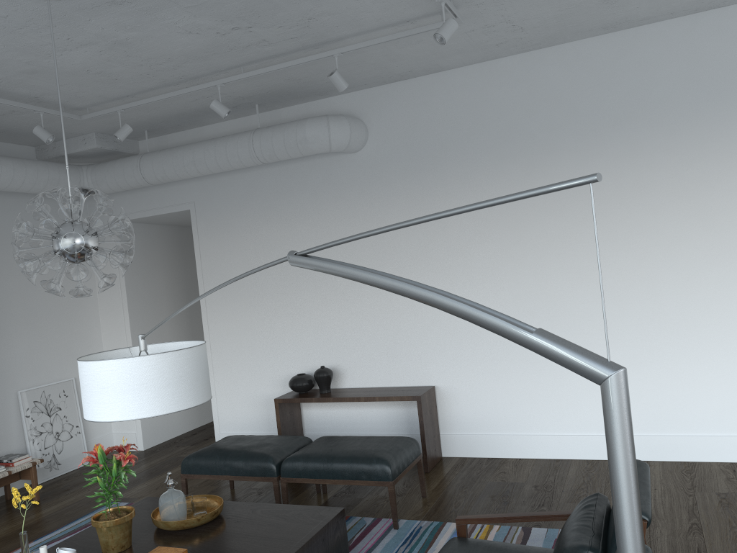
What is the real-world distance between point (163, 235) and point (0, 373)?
2.30 m

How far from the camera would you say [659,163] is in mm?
4688

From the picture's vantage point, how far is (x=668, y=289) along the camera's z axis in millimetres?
4707

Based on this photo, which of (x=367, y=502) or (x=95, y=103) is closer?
(x=367, y=502)

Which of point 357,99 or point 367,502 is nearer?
point 367,502

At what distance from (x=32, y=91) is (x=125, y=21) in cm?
149

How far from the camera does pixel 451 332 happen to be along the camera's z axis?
5.38m

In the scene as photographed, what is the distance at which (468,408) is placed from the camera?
535 centimetres

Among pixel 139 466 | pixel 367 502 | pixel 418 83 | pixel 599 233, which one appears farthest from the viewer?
pixel 139 466

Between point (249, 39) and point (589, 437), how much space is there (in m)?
3.83

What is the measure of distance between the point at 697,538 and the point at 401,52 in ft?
12.0

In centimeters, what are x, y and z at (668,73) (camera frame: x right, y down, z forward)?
(218, -148, 463)

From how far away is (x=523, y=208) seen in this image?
200 inches

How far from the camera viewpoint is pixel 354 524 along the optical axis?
4.18m

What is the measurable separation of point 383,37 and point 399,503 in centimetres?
318

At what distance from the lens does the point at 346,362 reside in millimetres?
5776

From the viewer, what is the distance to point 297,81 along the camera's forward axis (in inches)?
202

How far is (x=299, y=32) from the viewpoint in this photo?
4.11m

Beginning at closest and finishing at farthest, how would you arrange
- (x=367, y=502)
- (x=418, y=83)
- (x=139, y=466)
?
1. (x=367, y=502)
2. (x=418, y=83)
3. (x=139, y=466)

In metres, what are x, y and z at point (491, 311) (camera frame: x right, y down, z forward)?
(0.16, 0.05, 0.83)

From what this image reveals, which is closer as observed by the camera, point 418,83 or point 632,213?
point 632,213

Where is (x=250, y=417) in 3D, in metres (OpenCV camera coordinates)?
(-1.15, 1.38, 6.22)

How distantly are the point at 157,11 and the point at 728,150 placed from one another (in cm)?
388
